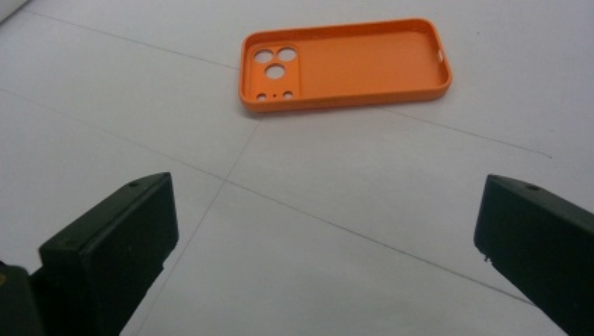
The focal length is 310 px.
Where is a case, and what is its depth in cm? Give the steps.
Location: (343, 63)
Edge pixels: (239, 74), (446, 57)
Span in pixels = √((446 - 239)² + (74 - 57)²) = 208 px
Actual span ≈ 15.8 cm
Depth = focal length · actual span / span in pixels = 310 · 15.8 / 208 = 23.5 cm
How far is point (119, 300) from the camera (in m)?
0.065
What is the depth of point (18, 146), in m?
0.246
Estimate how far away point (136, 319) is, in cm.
17.7
